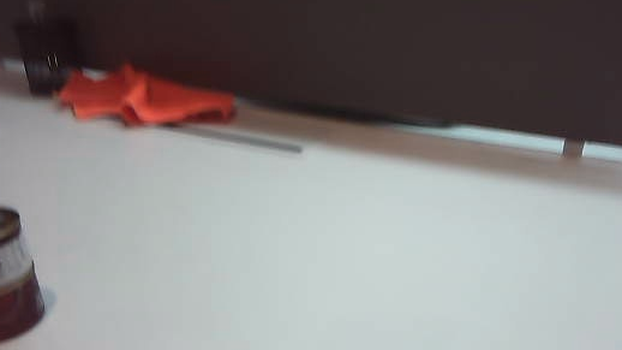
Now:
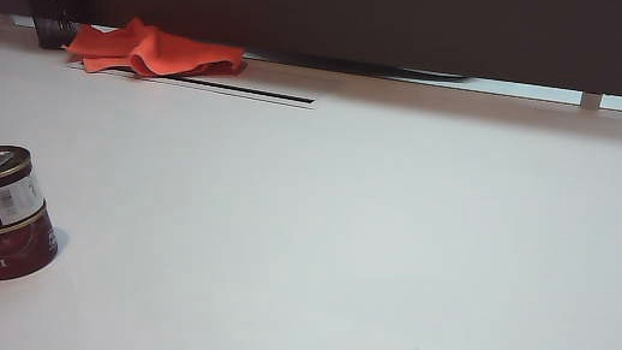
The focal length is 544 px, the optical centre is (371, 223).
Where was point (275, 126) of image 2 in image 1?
[265, 176]
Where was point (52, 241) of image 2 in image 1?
[39, 302]
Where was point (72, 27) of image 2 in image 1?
[63, 74]
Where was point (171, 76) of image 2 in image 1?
[161, 124]
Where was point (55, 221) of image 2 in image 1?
[43, 283]
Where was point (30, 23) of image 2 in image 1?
[21, 69]
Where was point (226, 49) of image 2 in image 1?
[216, 97]
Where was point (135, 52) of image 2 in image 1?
[125, 100]
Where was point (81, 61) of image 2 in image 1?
[71, 109]
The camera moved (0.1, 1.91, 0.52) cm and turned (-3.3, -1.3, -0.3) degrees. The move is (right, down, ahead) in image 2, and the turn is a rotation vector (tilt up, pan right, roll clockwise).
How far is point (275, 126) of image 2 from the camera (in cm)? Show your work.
In image 1: (265, 176)
Lens distortion: small
With the camera's turn undone = (265, 176) rotated by (3.3, 1.3, 0.3) degrees = (277, 144)
Parallax in y = 144 - 126 = 18 px
Pixels from centre = 144 - 223 = -79 px
Depth = (focal length * move down - pixels from centre * move ahead) / parallax = (544 * 1.91 - (-79) * 0.52) / 18 = (1039.04 - (-41.08)) / 18 = 1080.12 / 18 = 60.0 cm
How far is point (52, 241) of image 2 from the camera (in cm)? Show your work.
In image 1: (39, 302)
Lens distortion: small
With the camera's turn undone = (39, 302) rotated by (3.3, 1.3, 0.3) degrees = (57, 268)
Parallax in y = 268 - 241 = 27 px
Pixels from centre = 268 - 223 = 45 px
Depth = (focal length * move down - pixels from centre * move ahead) / parallax = (544 * 1.91 - 45 * 0.52) / 27 = (1039.04 - 23.4) / 27 = 1015.64 / 27 = 37.6 cm
